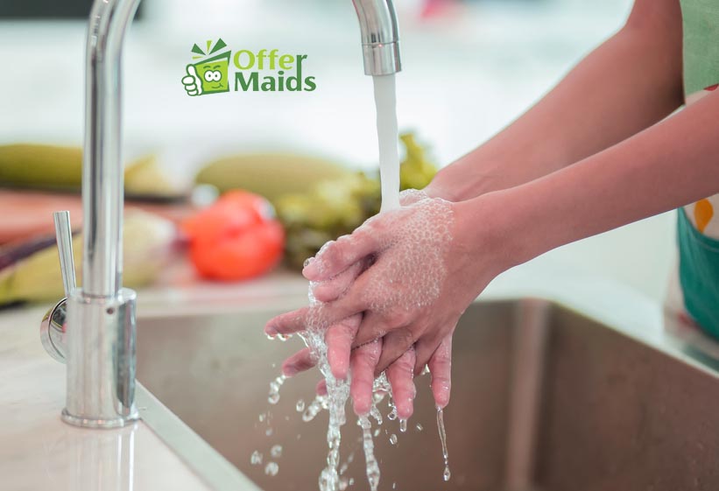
will need to grip the faucet handle lever seen at (65, 249), how wide is it
[mm] Reply in plain English. Answer: I'd say 10 mm.
What would a ruler say the faucet handle lever seen at (65, 249) is, lengthwise, in mm? Reply in plain English. Answer: That's around 60 mm.
So how far away from us is the faucet handle lever seen at (65, 249) in this picture, in mm? Reply in plain English. Answer: That's 993 mm.
